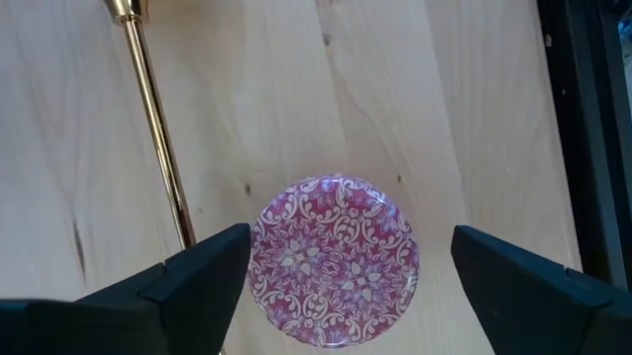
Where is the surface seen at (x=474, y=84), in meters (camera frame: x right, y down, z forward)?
(0.071, -0.042, 0.145)

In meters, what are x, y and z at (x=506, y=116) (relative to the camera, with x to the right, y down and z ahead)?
(0.086, -0.028, 0.146)

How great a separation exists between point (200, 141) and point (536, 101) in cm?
15.5

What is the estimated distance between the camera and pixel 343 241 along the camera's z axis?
4.37 inches

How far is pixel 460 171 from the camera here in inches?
5.81

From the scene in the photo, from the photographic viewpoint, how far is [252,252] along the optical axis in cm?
11.5

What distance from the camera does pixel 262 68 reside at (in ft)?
0.484

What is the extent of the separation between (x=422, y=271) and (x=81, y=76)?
0.183m

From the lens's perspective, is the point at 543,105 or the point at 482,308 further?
the point at 543,105

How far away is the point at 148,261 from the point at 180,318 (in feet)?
0.347

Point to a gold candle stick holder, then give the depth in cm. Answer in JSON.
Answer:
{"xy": [156, 117], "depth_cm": 12.0}

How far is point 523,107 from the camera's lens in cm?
14.5

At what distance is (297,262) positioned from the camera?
113mm

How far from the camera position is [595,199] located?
14.5 centimetres

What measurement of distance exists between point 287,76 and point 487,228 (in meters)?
0.115

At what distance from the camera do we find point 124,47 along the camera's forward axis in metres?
0.150

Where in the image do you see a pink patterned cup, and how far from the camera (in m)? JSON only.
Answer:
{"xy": [333, 260], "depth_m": 0.112}

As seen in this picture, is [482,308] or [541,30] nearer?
[482,308]
